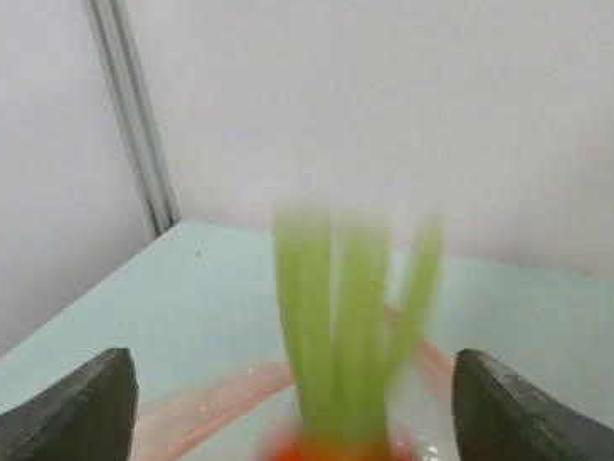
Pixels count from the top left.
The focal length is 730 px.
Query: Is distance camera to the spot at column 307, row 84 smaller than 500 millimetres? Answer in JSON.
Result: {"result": false}
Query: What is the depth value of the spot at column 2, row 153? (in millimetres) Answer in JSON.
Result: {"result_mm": 747}
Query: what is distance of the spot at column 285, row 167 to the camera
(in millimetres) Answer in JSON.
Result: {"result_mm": 824}
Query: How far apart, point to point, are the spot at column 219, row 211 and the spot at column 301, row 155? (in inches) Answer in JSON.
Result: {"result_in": 6.1}
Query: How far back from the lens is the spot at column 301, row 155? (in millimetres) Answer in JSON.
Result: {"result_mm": 808}
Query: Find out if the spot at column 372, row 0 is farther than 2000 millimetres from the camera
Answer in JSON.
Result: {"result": false}
